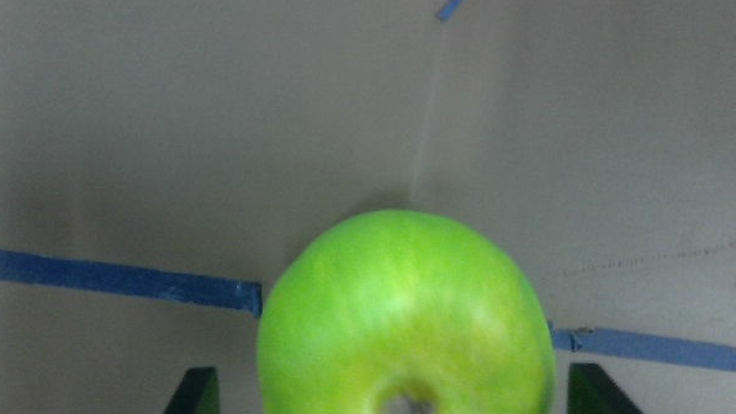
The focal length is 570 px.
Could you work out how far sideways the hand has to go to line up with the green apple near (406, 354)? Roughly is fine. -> 2mm right, approximately.
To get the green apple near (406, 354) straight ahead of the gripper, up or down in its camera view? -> Direction: up.
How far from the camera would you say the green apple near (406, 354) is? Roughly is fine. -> 132mm or so.
